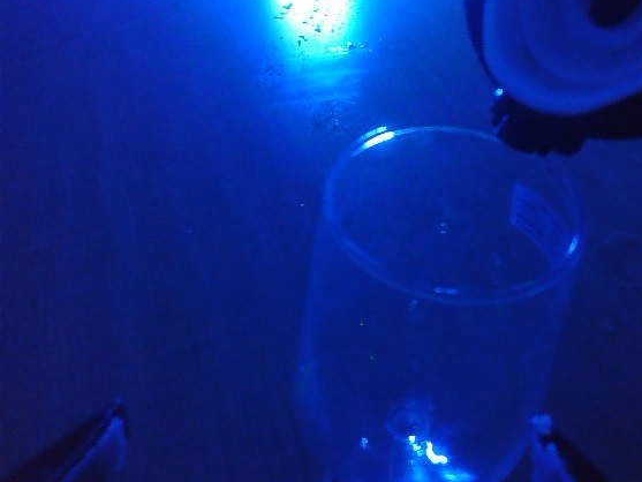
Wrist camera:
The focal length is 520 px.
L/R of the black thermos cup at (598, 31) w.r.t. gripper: right
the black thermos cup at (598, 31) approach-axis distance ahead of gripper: 28 millimeters
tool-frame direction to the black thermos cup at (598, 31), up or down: up
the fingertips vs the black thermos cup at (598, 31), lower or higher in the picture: lower
